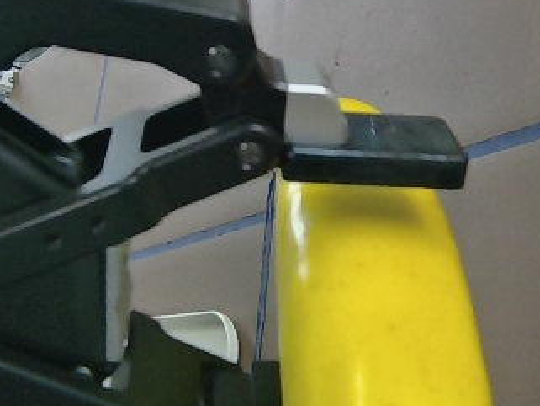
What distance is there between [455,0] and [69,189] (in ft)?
1.355

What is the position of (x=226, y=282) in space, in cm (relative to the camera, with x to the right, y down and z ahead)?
(-3.6, 6.6, 66.6)

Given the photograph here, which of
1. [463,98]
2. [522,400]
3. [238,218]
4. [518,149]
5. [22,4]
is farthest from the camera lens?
[238,218]

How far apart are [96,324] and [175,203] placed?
0.116 feet

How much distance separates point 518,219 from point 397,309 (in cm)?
30.7

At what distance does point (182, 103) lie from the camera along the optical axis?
16.9 centimetres

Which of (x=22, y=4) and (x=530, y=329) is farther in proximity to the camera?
(x=530, y=329)

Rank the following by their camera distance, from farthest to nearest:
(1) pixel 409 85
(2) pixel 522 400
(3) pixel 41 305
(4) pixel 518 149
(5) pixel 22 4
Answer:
(1) pixel 409 85
(4) pixel 518 149
(2) pixel 522 400
(3) pixel 41 305
(5) pixel 22 4

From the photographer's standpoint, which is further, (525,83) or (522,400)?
(525,83)

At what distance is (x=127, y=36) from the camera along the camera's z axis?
14.2 centimetres

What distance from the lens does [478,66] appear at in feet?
1.585

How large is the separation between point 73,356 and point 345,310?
0.065 m

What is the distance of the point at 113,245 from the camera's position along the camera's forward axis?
0.161 metres

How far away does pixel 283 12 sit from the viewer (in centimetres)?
69.2

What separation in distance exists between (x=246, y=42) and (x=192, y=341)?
1.843ft

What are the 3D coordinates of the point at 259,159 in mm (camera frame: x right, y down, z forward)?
(-2, -9, 153)

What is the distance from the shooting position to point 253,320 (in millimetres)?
621

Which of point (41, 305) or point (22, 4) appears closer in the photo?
point (22, 4)

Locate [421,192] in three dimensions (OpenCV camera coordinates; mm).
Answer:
(33, -2, 170)

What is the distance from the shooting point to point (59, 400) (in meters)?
0.174

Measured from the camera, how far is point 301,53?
651 mm

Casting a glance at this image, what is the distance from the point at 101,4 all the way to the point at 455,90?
389 mm

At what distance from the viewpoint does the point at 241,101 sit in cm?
15.1
